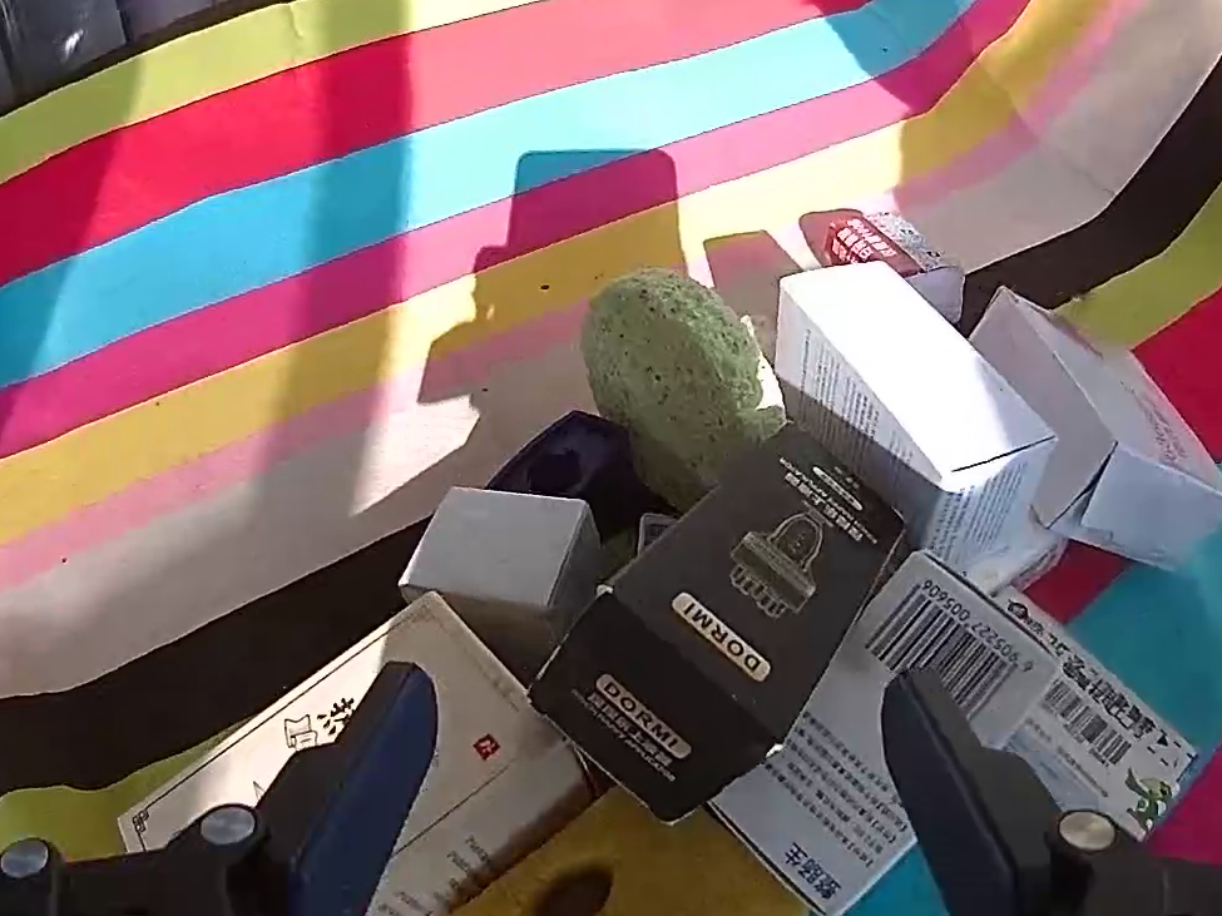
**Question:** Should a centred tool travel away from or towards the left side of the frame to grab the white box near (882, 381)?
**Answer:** Away from

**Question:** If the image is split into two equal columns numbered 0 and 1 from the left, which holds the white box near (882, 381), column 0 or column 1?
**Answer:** Column 1

